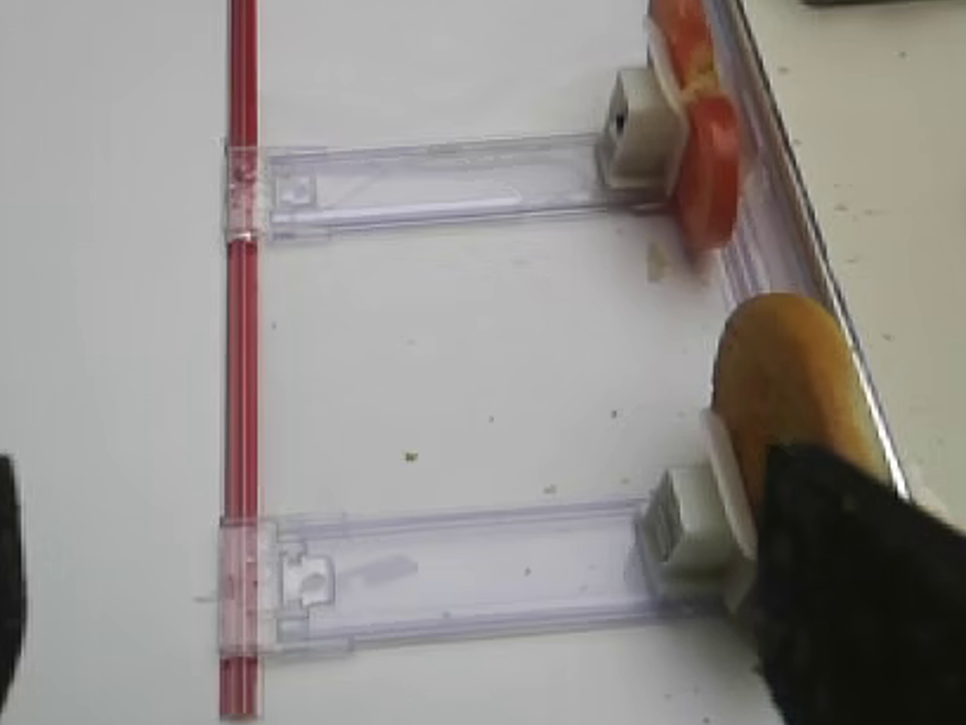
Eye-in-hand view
Question: The tomato slice at column 707, row 185: nearer than 40 centimetres to the end effector's fingertips?
Answer: Yes.

